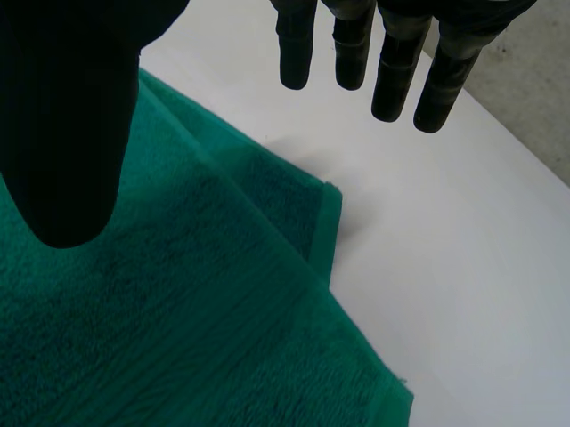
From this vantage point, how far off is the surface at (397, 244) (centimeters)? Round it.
31 cm
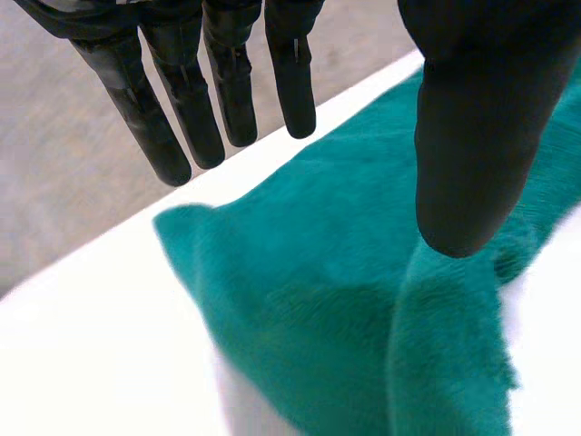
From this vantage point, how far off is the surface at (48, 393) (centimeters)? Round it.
37 cm
